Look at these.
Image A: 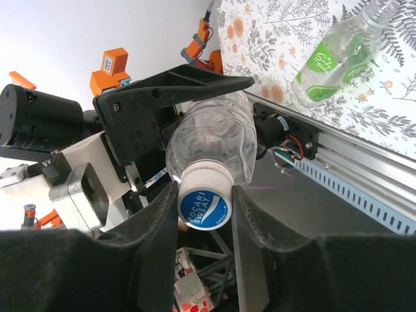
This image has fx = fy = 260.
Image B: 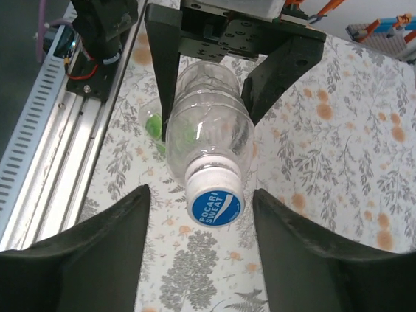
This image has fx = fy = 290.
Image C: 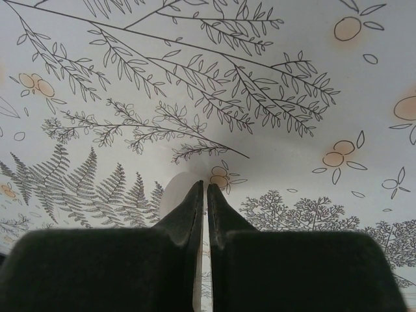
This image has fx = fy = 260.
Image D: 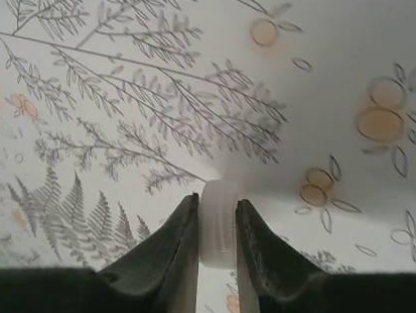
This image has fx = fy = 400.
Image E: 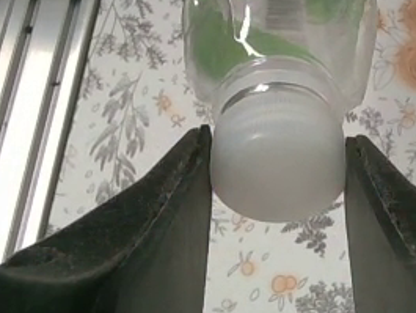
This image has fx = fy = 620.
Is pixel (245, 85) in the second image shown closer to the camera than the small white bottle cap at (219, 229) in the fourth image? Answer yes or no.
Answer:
No
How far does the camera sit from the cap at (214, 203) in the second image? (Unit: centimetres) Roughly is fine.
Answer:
14
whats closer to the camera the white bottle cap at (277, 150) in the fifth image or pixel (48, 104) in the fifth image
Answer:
white bottle cap at (277, 150) in the fifth image
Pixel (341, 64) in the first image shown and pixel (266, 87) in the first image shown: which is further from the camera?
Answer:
pixel (266, 87) in the first image shown
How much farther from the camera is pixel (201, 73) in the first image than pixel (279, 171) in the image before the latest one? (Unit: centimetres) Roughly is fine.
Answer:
9
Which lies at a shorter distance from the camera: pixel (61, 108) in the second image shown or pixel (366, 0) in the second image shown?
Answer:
pixel (61, 108) in the second image shown
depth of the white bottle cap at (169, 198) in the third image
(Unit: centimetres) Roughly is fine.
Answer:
17
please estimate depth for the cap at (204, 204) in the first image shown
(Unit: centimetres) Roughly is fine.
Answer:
12
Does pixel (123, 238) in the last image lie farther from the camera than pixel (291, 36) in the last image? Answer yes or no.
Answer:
No
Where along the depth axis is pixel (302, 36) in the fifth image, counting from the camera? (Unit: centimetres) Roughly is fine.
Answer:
17
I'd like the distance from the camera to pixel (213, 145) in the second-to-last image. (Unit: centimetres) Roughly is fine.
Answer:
15
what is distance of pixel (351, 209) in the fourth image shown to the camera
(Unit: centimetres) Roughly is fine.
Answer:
13
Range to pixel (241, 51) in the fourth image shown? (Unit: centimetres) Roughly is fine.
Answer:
12
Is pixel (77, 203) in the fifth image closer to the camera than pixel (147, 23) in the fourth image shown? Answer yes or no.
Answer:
No
